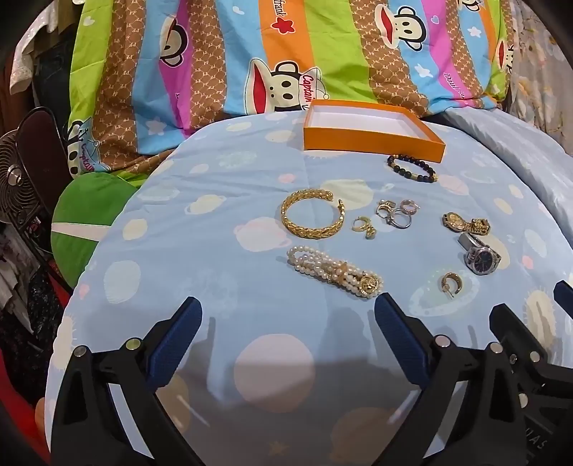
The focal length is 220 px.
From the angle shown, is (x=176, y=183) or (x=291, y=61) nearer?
(x=176, y=183)

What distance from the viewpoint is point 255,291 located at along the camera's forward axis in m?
0.15

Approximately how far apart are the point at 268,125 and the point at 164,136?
1.124 ft

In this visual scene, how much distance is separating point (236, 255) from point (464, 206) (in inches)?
9.60

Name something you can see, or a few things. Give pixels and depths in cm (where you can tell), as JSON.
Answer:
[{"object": "dark fan", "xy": [18, 186]}, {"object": "bright striped cartoon quilt", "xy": [287, 54], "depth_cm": 43.8}, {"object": "green cushion", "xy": [86, 212]}, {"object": "gold woven bangle", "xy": [312, 215]}, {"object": "orange box", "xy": [372, 142], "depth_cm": 26.0}, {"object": "gold hoop earring", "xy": [451, 283]}]

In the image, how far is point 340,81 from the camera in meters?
0.47

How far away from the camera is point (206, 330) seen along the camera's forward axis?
128 millimetres

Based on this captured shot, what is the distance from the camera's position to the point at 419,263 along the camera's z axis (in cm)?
14.7

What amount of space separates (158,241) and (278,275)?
12.5 centimetres

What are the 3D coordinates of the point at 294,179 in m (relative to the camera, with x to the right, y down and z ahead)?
(0.009, -0.059, 0.238)

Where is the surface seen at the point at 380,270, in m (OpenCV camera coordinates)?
(0.068, 0.027, 0.148)

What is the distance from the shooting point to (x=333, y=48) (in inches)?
17.04

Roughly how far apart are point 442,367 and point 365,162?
24.7 centimetres

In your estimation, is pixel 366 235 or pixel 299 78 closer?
pixel 366 235

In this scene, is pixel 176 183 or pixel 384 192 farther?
pixel 176 183

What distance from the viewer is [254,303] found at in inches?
5.55

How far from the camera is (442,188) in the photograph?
21.0 centimetres

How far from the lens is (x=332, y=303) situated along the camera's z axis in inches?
5.31
